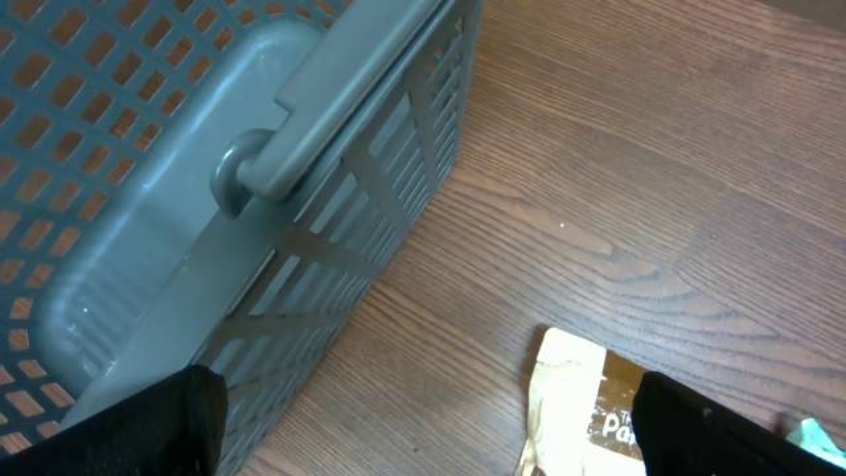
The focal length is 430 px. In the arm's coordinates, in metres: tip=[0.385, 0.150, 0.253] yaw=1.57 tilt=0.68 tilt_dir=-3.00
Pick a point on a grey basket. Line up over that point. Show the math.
Grey basket: pixel (165, 101)
Going straight down, the gripper lands at: (458, 350)
Error right in the picture ≈ -0.245 m
Error up in the picture ≈ 0.202 m
Picture right, in the arm's axes = (cos(yaw), sin(yaw)) = (cos(1.57), sin(1.57)) = (0.001, 1.000)
Picture up, in the arm's axes = (-sin(yaw), cos(yaw)) = (-1.000, 0.001)
Move = error right × picture right + error up × picture up = -0.245 × (0.001, 1.000) + 0.202 × (-1.000, 0.001) = (-0.202, -0.245) m
New position = tip + move = (0.385, 0.150) + (-0.202, -0.245) = (0.183, -0.095) m
Distance to move = √((-0.202)² + (-0.245)²) = 0.318 m
Lined up before the move (within 0.02 m)? 0.318 ≥ 0.02, so no
